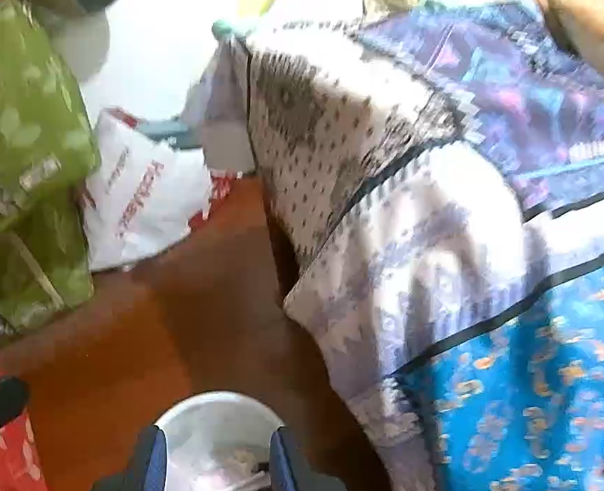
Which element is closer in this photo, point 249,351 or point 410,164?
point 410,164

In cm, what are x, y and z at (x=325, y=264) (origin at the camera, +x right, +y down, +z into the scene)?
(1.7, 1.3, 32.4)

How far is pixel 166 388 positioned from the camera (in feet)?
2.289

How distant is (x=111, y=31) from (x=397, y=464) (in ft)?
3.180

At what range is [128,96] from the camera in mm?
970

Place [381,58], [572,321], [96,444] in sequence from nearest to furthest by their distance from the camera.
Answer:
[572,321] → [381,58] → [96,444]

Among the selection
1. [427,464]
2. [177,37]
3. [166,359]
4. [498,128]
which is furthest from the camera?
[177,37]

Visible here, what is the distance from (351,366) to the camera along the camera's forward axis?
32.7cm

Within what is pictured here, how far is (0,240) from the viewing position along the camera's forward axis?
623mm

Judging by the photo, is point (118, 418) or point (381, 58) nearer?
point (381, 58)

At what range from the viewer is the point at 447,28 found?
388 millimetres

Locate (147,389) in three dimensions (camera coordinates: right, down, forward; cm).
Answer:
(-26.4, 24.7, 69.6)

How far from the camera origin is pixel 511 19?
500 millimetres

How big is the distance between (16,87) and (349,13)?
91.6 cm

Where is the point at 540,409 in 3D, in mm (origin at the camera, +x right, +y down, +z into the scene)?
(147, 86, 222)

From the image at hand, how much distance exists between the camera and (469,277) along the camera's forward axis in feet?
0.856

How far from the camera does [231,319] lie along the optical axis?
77.9 cm

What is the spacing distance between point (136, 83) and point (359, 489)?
0.967 metres

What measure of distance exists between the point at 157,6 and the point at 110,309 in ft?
2.242

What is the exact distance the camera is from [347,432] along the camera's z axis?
63.8 centimetres

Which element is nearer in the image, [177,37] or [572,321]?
[572,321]

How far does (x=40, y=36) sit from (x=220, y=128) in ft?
0.920

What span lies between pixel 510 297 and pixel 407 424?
115 millimetres
